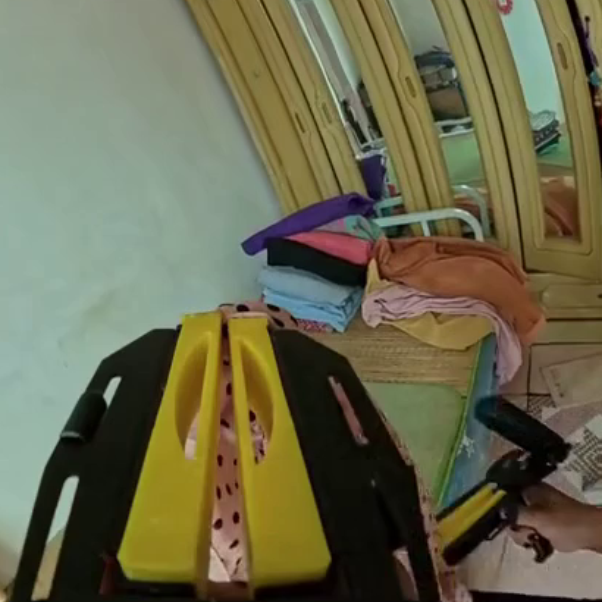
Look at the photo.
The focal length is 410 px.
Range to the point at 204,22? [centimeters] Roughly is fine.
It's roughly 217 centimeters from the lens.
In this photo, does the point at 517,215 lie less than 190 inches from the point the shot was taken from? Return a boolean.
true
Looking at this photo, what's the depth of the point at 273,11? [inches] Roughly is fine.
Its depth is about 79 inches.
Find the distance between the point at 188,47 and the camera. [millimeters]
Looks like 2199 millimeters.
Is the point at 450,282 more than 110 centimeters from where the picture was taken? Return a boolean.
true
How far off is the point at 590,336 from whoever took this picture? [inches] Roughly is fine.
82 inches.
